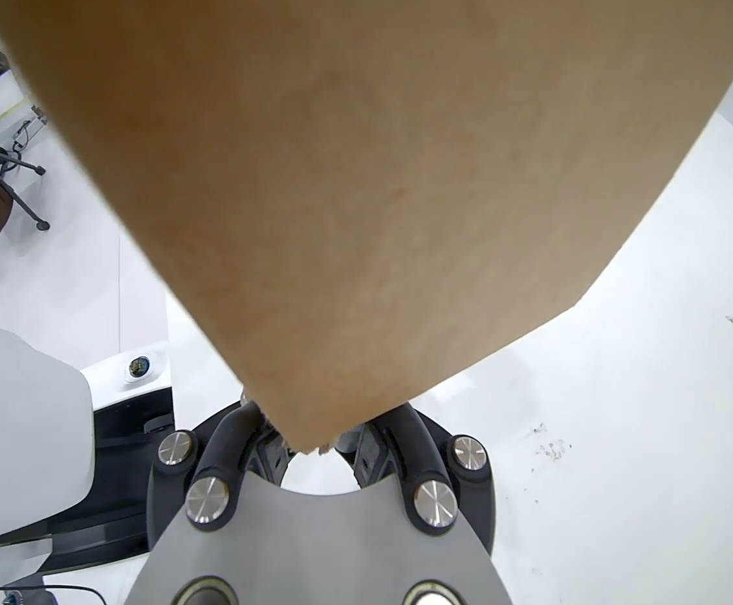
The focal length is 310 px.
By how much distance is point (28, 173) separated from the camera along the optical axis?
1.515m

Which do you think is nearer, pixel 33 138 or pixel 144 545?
pixel 144 545

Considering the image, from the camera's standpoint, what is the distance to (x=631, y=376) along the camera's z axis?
0.227 meters

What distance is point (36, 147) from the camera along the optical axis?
5.338 ft

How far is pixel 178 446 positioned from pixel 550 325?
0.256 metres

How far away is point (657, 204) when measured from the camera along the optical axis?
265 mm

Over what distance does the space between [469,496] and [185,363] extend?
298 mm

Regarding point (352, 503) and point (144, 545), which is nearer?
point (352, 503)

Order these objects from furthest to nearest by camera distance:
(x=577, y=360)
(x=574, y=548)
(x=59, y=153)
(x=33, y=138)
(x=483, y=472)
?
1. (x=33, y=138)
2. (x=59, y=153)
3. (x=577, y=360)
4. (x=574, y=548)
5. (x=483, y=472)

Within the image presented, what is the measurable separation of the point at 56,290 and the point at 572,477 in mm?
1745

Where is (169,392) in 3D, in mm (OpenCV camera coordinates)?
(-418, 192, 609)

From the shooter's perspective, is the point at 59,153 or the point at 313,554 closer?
the point at 313,554

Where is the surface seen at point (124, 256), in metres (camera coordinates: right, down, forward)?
(-0.992, -0.179, 1.138)

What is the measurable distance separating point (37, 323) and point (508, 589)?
1.729 m

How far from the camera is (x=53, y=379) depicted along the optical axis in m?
0.259

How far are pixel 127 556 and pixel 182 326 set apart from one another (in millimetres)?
537

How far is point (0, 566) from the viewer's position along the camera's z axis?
199 mm

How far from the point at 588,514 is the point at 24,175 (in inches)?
106.17

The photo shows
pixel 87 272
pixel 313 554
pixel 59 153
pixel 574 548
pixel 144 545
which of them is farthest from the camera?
pixel 59 153

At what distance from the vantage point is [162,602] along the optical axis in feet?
0.150

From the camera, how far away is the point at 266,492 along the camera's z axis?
6.3 centimetres

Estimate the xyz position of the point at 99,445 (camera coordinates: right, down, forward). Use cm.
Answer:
(-52.6, 28.4, 54.9)

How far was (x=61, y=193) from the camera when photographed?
4.573 feet
